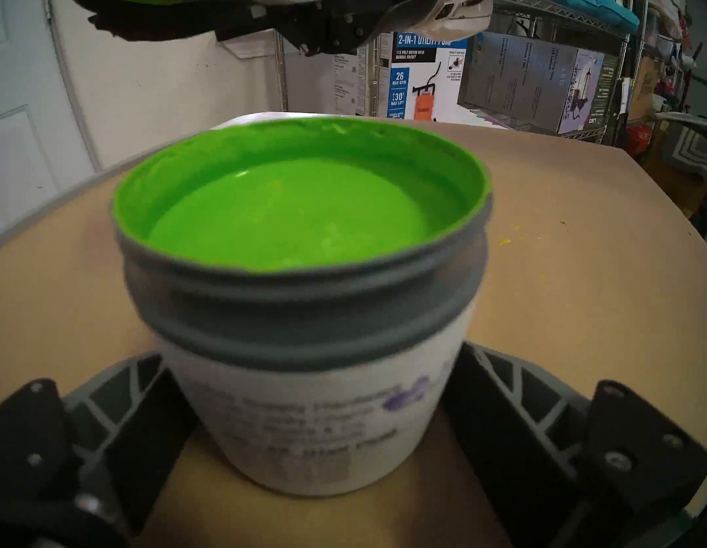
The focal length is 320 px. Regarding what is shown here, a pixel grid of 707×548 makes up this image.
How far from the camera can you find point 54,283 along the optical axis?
13.6 cm

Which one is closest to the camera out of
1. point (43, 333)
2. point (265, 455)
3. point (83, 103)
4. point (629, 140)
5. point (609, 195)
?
point (265, 455)

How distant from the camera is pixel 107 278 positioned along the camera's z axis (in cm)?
14.2

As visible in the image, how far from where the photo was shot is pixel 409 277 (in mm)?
45

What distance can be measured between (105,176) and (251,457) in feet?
0.872

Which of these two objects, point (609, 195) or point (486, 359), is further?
point (609, 195)

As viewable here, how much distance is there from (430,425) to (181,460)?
7.6 centimetres

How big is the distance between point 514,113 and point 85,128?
1.371 m

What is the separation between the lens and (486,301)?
139 mm

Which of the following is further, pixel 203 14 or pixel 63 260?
pixel 63 260

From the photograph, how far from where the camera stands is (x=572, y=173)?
26.1 cm

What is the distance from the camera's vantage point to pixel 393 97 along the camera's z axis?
0.604 metres

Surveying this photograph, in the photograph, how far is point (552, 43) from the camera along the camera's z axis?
873mm

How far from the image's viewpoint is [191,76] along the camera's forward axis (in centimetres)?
73.5

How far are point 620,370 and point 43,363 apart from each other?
22.5 cm

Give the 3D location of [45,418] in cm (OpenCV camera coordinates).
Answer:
(-6.0, 2.9, 4.8)

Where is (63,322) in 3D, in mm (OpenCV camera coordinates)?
(-127, 23, 118)

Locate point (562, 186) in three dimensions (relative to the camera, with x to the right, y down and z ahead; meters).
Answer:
(0.164, -0.067, 0.239)

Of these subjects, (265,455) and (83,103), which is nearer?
(265,455)

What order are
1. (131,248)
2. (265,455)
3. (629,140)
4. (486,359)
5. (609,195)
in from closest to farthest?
(131,248) < (265,455) < (486,359) < (609,195) < (629,140)

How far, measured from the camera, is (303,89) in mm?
891

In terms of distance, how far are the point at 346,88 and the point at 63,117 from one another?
730 mm

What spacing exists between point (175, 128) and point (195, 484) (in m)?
0.950
